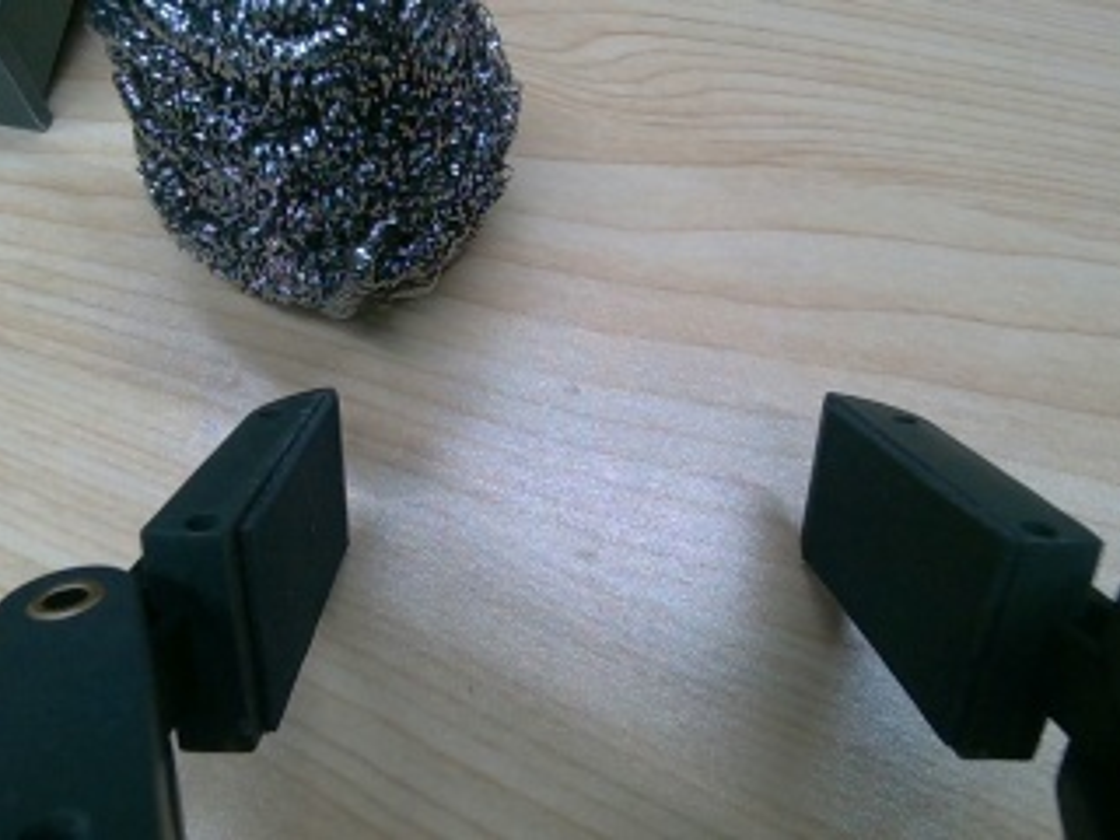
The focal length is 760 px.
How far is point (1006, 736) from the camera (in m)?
0.067
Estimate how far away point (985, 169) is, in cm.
14.3
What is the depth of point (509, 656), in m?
0.100
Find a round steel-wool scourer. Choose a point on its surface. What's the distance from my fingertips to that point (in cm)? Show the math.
Where the fingertips would meet: pixel (573, 464), depth ≈ 11.2 cm
Round steel-wool scourer: pixel (327, 110), depth ≈ 9.1 cm
Ahead = object depth − fingertip depth = 9.1 − 11.2 = -2.1 cm
Right of the fingertips ≈ -3.1 cm
Down from the fingertips ≈ -4.4 cm
Distance = √(ahead² + right² + down²) = √((-2.1)² + (-3.1)² + (-4.4)²) = 5.8 cm
